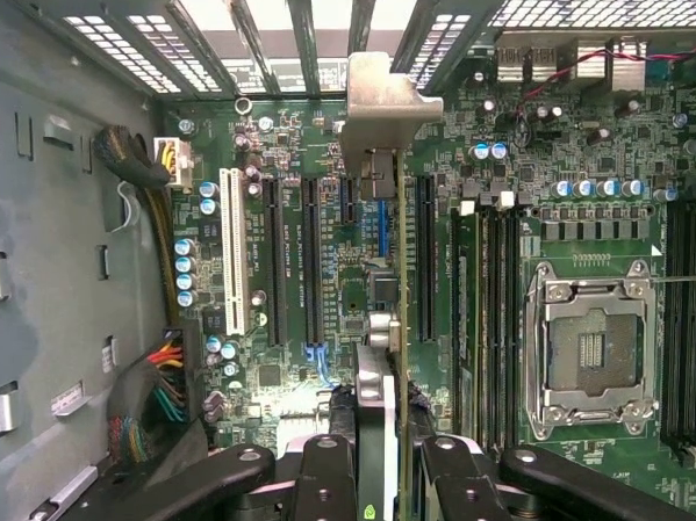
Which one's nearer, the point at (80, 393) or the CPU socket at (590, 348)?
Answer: The point at (80, 393) is nearer.
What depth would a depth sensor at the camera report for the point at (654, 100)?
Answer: Around 25.0 centimetres.
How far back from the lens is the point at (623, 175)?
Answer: Looks like 25.2 centimetres.
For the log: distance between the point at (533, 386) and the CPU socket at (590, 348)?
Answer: It's about 3.9 centimetres.
